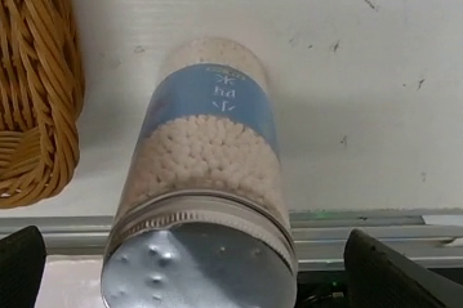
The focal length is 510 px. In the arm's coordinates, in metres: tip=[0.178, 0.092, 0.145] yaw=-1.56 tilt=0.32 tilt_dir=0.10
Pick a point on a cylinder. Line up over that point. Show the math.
Cylinder: at (201, 266)
Where the gripper would land: (193, 239)
Error right in the image ≈ 0.004 m
Error up in the image ≈ 0.001 m
Image right, in the arm's axes = (cos(yaw), sin(yaw)) = (cos(-1.56), sin(-1.56)) = (0.011, -1.000)
Image up, in the arm's axes = (-sin(yaw), cos(yaw)) = (1.000, 0.011)
Move = error right · image right + error up · image up = 0.004 · (0.011, -1.000) + 0.001 · (1.000, 0.011) = (0.001, -0.004) m
Goal = tip + move = (0.178, 0.092) + (0.001, -0.004) = (0.179, 0.088) m
Length of the move = √(0.001² + (-0.004)²) = 0.004 m
Lined up before moving (within 0.02 m)? 0.004 < 0.02, so yes
